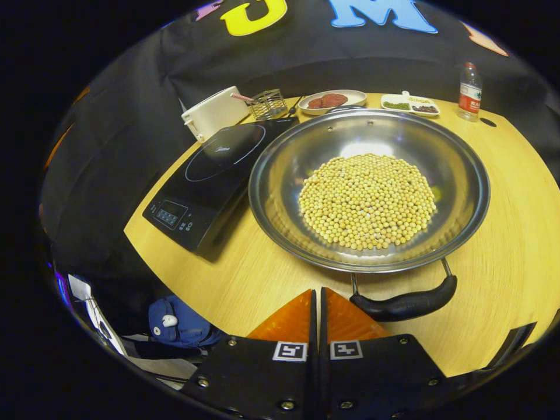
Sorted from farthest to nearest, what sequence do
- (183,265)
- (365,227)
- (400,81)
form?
(400,81) → (183,265) → (365,227)

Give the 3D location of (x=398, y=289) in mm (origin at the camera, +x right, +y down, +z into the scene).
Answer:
(117, 94, 148)

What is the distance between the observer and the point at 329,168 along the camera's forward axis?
0.883 ft

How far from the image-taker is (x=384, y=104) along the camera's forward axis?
15.25 inches

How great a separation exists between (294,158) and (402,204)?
16.6 cm

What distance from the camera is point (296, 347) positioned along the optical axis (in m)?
0.060

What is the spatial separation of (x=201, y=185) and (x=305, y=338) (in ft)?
0.981

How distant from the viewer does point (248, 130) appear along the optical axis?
15.70 inches

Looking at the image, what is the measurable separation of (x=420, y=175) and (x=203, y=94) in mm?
996

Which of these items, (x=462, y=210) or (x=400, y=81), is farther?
(x=400, y=81)

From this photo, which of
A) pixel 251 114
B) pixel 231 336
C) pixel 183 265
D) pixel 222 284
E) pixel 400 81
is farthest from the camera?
pixel 251 114

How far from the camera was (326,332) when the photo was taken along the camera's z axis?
2.99 inches

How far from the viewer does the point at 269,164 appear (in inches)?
9.58

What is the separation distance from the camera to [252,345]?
63 mm

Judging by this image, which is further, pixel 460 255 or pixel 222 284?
pixel 222 284

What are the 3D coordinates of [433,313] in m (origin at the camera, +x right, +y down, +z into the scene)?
(0.147, 0.121, 0.114)

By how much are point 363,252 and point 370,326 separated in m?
0.117

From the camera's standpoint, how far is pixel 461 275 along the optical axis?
0.121 m

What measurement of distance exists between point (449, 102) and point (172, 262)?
0.905 meters

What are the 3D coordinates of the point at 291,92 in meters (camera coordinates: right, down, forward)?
(0.021, -0.544, 0.632)

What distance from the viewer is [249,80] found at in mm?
631

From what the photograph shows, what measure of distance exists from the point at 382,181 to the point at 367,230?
0.085m

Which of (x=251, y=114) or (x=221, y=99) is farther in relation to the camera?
(x=251, y=114)
